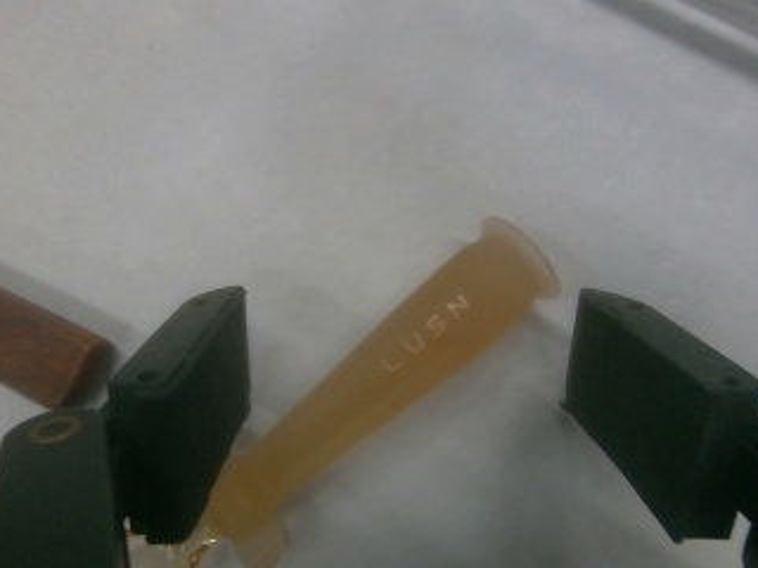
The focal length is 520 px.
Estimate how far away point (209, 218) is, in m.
0.116
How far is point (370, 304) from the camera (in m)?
0.112
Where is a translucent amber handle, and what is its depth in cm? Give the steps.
Position in the image: (479, 292)
Edges: (224, 535), (533, 245)
Apparent size = √((533 - 224)² + (535 - 245)²) = 424 px
Real size ≈ 8.2 cm
Depth = focal length · real size / apparent size = 520 · 8.2 / 424 = 10.1 cm
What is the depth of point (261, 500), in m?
0.099
